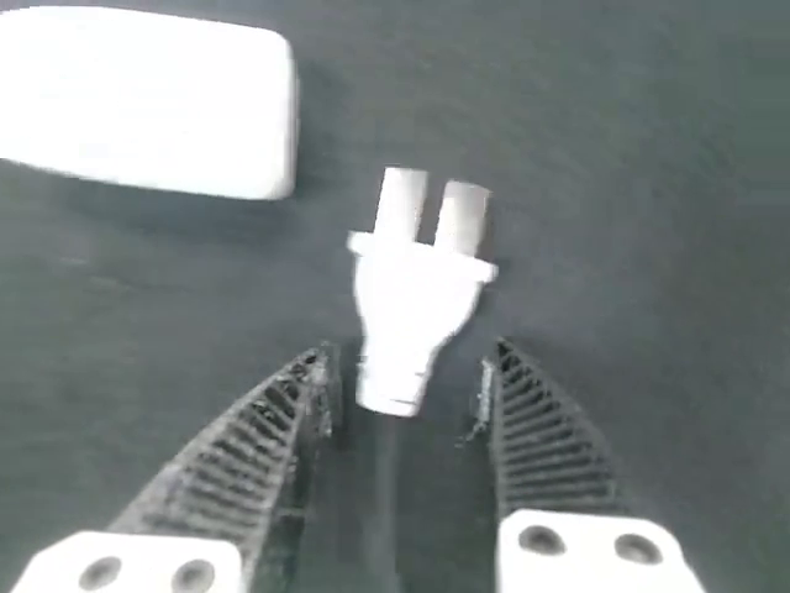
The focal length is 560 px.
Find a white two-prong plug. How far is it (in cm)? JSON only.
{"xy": [414, 298], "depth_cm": 12.7}
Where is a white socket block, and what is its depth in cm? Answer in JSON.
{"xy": [149, 104], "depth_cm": 10.6}
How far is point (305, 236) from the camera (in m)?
0.129
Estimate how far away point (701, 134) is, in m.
0.134
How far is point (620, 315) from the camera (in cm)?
13.6
